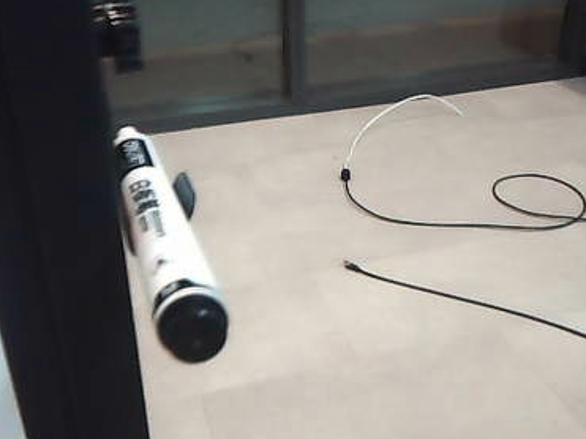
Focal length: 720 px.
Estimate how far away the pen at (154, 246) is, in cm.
17.7
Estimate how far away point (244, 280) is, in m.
1.593
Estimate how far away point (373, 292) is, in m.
1.550
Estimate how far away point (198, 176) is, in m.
2.025
